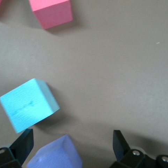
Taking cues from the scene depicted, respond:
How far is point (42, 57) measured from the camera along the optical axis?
26.0 cm

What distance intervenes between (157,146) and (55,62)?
24.7cm

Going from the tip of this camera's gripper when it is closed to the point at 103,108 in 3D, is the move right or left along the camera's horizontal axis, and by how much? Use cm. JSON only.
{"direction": "right", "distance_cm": 4.9}

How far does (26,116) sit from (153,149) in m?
0.23

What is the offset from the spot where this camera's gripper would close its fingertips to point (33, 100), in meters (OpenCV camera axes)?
(-0.060, -0.040, 0.030)

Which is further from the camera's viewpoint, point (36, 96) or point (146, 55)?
point (146, 55)

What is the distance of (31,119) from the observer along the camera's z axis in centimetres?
19.2

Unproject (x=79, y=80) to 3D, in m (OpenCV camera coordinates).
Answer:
(-0.010, -0.006, 0.258)

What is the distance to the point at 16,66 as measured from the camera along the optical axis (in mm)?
258

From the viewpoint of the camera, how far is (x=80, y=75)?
258 millimetres

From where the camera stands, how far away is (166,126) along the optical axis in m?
0.25

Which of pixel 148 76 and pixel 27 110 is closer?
pixel 27 110

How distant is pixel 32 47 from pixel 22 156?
7.90 inches

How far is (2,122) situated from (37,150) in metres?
0.09

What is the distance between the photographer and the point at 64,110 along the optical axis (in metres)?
0.25

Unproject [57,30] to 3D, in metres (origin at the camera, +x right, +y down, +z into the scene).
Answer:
(-0.052, -0.103, 0.264)

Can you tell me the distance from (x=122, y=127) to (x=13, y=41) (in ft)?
0.87

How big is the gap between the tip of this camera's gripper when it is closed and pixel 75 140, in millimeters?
96

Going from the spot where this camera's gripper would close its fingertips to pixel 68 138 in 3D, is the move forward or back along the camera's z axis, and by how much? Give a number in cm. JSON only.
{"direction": "forward", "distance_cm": 7.8}

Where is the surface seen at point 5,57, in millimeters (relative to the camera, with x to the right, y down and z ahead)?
(-152, -50, 258)

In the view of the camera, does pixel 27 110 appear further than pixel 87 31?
No

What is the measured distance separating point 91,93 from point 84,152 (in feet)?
0.36

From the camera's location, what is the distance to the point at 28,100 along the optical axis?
0.635ft

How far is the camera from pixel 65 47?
26.2 centimetres

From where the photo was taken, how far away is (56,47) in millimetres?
262
